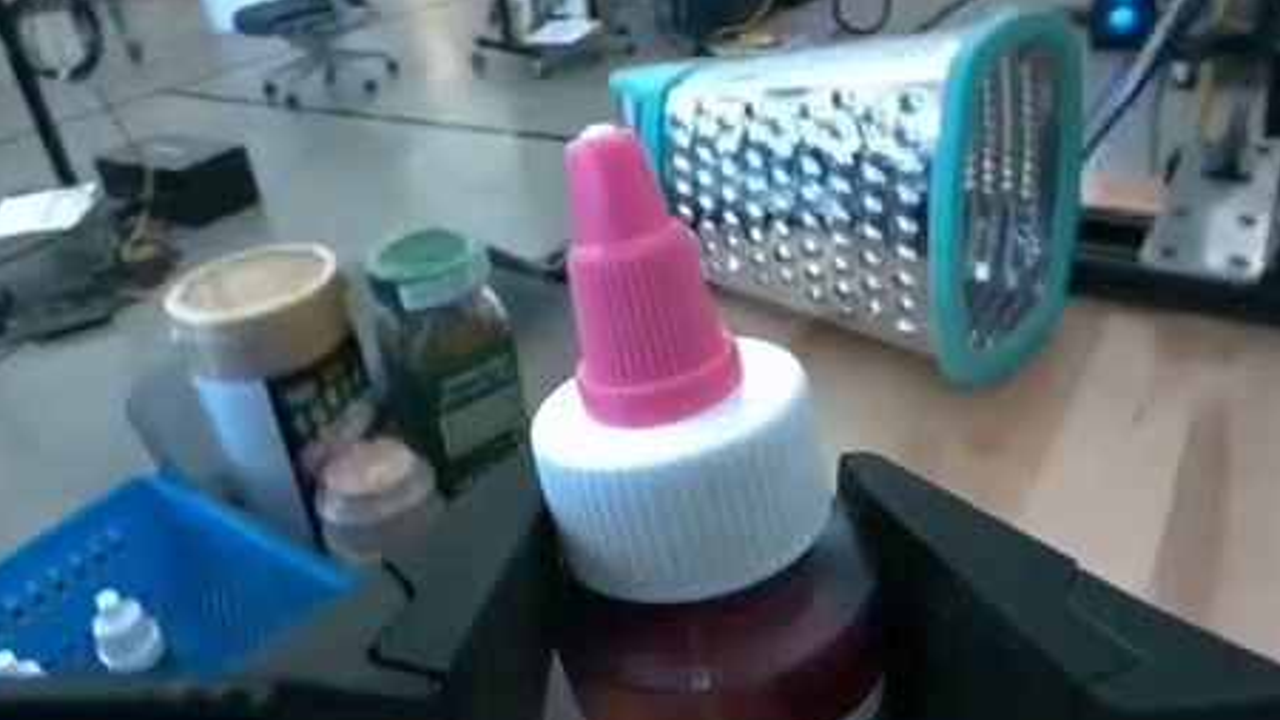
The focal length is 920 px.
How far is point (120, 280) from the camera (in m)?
2.72
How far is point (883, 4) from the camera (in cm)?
438.3
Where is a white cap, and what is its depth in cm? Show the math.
Position in the image: (686, 502)
Opposite edges: (551, 510), (816, 446)
Size in pixels = sqrt((816 - 551)**2 + (510 - 446)**2) = 273 px
Actual size ~ 2.4 cm
Depth = focal length * actual size / size in pixels = 920 * 2.4 / 273 = 8.1 cm
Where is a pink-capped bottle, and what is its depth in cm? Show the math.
Position in the image: (718, 655)
Opposite edges: (549, 511), (819, 467)
Size in pixels = sqrt((819 - 549)**2 + (511 - 467)**2) = 274 px
Actual size ~ 2.4 cm
Depth = focal length * actual size / size in pixels = 920 * 2.4 / 274 = 8.1 cm
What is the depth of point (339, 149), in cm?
357.2
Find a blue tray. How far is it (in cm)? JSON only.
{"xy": [226, 584], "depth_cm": 31.0}
